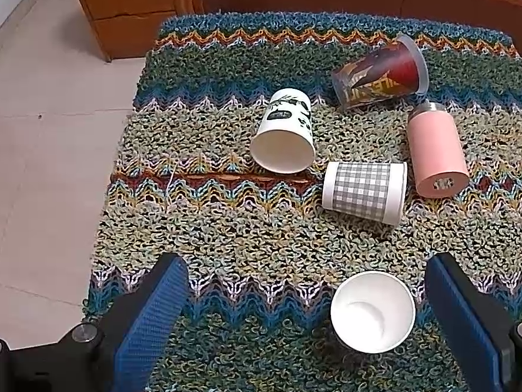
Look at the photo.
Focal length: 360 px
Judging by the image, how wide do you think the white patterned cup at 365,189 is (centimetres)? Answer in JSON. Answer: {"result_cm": 5.7}
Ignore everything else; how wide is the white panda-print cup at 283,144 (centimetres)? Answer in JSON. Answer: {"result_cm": 6.0}
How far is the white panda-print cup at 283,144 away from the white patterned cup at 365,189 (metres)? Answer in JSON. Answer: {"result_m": 0.102}
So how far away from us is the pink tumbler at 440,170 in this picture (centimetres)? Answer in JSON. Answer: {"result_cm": 37.4}
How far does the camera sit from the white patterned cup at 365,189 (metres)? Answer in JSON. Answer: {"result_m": 0.364}
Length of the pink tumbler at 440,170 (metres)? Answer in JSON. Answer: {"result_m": 0.118}
